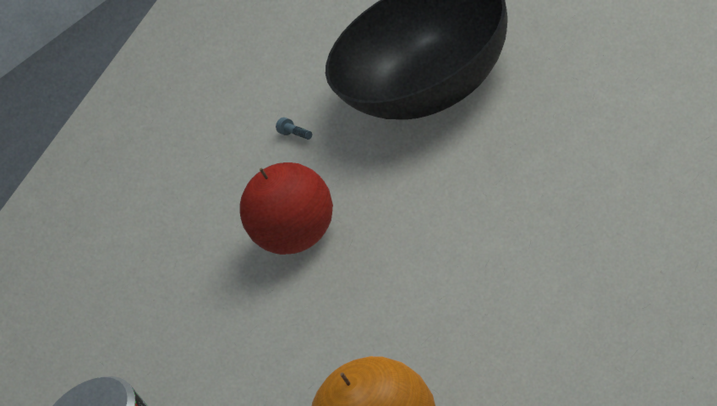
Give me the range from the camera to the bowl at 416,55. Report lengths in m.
1.22m
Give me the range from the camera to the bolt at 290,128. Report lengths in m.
1.22m
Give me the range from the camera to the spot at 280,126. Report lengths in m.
1.22m
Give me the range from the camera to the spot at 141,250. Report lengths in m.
1.20m
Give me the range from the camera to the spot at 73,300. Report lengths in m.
1.19m
